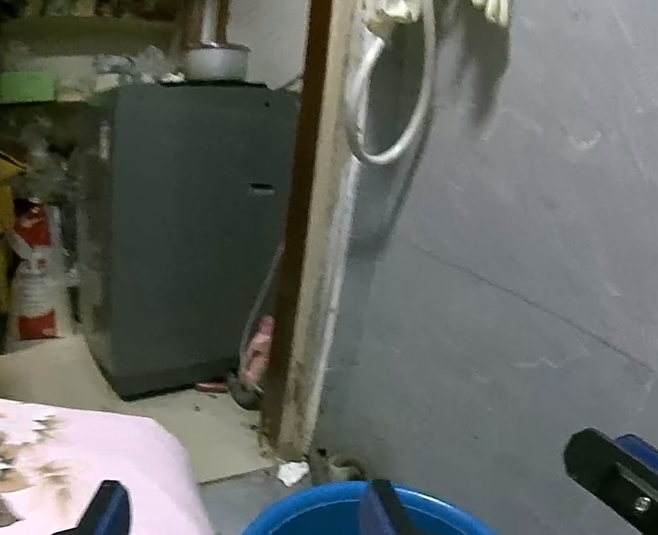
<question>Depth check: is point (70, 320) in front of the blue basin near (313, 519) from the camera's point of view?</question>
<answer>no</answer>
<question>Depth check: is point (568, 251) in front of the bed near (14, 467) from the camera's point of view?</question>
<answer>no</answer>
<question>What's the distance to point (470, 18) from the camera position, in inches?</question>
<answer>28.3 in</answer>
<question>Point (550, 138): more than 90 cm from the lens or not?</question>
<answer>no</answer>
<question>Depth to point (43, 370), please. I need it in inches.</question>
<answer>47.2 in</answer>
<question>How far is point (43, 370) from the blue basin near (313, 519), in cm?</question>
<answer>118.6 cm</answer>
